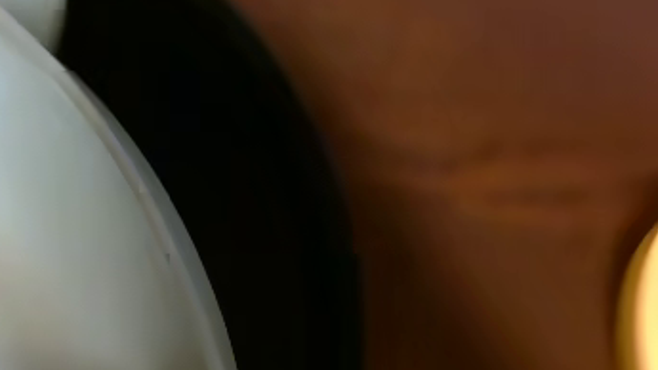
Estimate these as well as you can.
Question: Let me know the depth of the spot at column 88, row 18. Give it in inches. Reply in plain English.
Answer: The distance from the camera to the spot at column 88, row 18 is 9.7 inches.

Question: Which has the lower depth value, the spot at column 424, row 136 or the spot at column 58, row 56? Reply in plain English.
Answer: Of the spot at column 58, row 56 and the spot at column 424, row 136, the one nearer the lens is the spot at column 58, row 56.

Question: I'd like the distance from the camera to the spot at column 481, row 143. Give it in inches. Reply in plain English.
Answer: In camera coordinates, the spot at column 481, row 143 has a depth of 12.6 inches.

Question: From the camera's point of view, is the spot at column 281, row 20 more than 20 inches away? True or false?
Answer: False.

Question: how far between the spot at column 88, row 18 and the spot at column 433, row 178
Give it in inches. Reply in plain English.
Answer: The real-world distance between the spot at column 88, row 18 and the spot at column 433, row 178 is approximately 6.7 inches.

